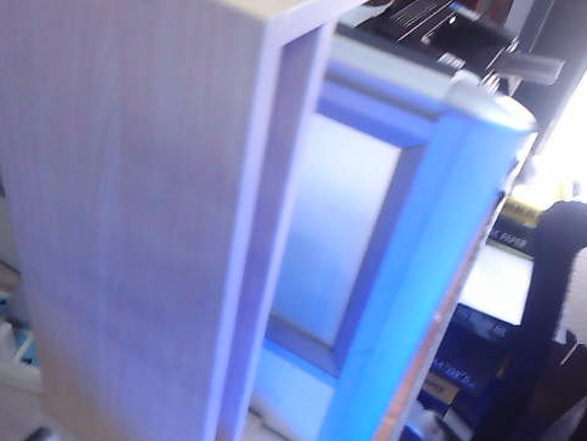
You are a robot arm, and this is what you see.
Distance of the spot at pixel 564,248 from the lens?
The spot at pixel 564,248 sits about 25 inches away.
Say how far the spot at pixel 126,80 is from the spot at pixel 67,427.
Roughly 18 inches.
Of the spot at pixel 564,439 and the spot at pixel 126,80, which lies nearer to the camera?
The spot at pixel 126,80 is the nearer one.
